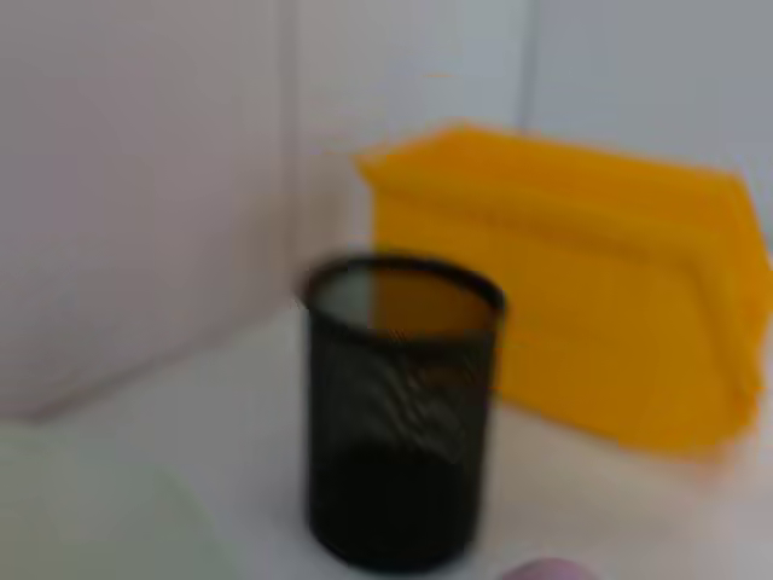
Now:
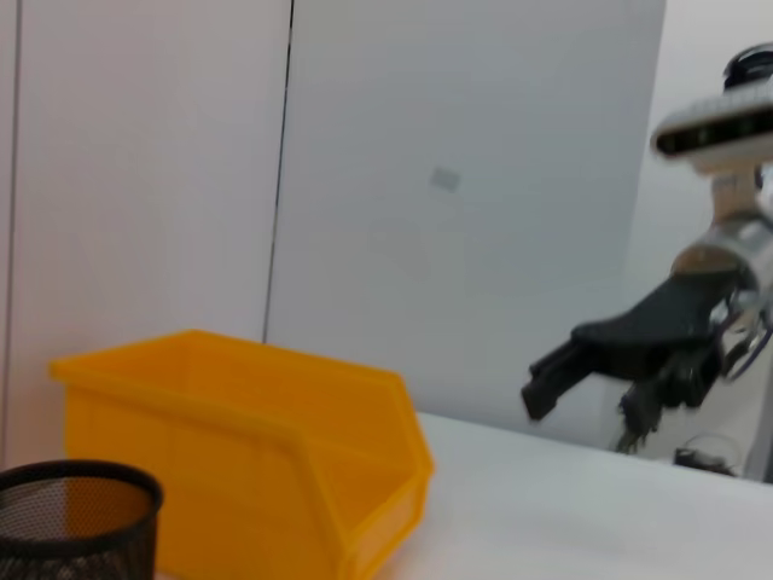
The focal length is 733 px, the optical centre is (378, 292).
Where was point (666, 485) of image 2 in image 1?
out of view
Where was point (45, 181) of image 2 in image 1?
out of view
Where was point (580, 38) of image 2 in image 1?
out of view
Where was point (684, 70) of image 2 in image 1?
out of view
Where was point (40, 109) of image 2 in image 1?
out of view
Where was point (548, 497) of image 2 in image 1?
out of view
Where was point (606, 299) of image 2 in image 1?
out of view
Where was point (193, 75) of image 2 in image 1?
out of view
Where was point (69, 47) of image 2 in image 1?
out of view
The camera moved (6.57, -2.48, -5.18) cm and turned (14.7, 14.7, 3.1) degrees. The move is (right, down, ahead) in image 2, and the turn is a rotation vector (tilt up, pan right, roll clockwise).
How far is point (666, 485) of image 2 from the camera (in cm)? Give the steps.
Same point in image 1: out of view, so can't triangulate
Depth by eye ~ 69.5 cm
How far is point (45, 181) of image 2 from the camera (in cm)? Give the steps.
Same point in image 1: out of view, so can't triangulate
Depth by eye ~ 52.9 cm
